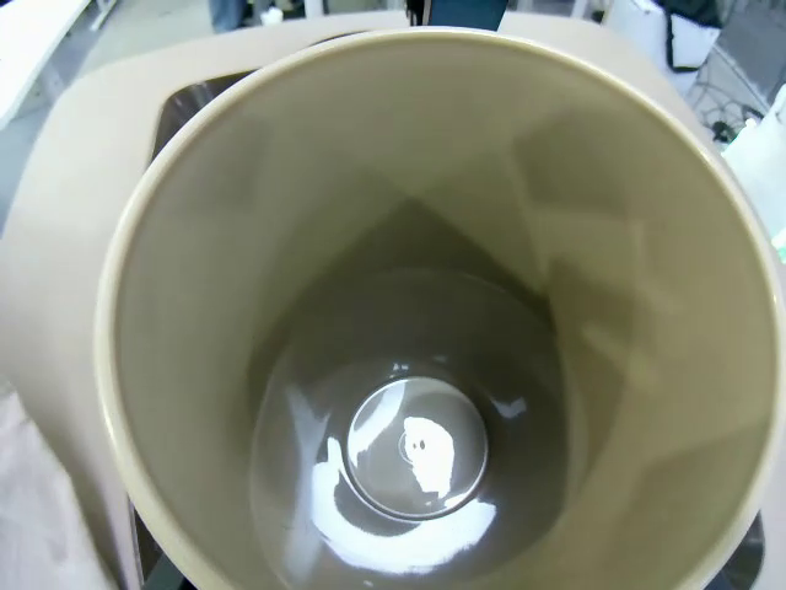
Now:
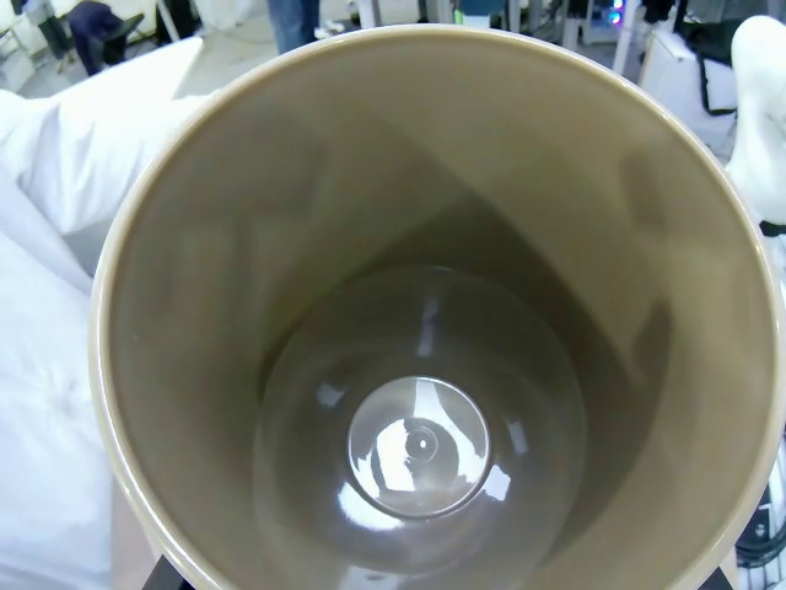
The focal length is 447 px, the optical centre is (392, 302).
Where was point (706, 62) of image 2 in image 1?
[674, 17]
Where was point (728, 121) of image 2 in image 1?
[691, 79]
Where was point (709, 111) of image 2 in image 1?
[672, 67]
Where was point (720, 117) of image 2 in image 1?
[682, 75]
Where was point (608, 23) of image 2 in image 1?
out of view
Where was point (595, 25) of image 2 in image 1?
out of view
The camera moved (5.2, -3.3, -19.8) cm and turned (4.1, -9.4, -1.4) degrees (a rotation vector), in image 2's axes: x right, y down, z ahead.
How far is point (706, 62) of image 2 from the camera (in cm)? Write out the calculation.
In image 1: (674, 17)
Lens distortion: too large to triangulate
Depth by eye ≈ 138.2 cm
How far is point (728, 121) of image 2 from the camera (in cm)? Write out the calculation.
In image 1: (691, 79)
Lens distortion: too large to triangulate
Depth by eye ≈ 162.9 cm
